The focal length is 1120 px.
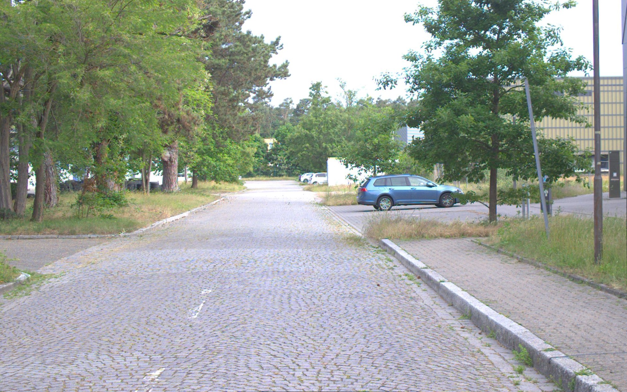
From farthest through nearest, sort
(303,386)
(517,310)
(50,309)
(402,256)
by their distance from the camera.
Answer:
(402,256) → (50,309) → (517,310) → (303,386)

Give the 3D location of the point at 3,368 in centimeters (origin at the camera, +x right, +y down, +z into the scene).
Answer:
(-250, 143, 910)

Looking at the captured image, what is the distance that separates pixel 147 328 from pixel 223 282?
4.48 m

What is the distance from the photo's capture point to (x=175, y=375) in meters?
8.46

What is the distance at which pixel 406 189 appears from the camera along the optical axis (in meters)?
46.6

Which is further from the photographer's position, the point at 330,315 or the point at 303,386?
the point at 330,315

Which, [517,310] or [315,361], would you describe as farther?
[517,310]

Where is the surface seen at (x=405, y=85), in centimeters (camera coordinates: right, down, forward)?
(221, -248, 2617)

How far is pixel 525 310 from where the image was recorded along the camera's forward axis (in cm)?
1193

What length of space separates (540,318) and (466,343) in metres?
1.01

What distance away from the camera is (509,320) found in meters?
11.2

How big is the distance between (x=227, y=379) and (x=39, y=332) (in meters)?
3.65

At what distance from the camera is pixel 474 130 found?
2396 centimetres

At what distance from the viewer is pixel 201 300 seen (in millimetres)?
13472

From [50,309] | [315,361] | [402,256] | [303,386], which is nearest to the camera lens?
[303,386]

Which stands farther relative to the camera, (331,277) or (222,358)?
(331,277)

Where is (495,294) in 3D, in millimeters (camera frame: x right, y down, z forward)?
(2219, 1222, 13500)

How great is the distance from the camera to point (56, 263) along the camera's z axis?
20.6m

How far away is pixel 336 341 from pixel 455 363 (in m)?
1.28

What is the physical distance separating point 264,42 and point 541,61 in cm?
4416

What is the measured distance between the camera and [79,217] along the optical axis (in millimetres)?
35728

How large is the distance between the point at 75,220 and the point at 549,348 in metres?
27.7

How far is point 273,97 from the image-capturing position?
7194 centimetres
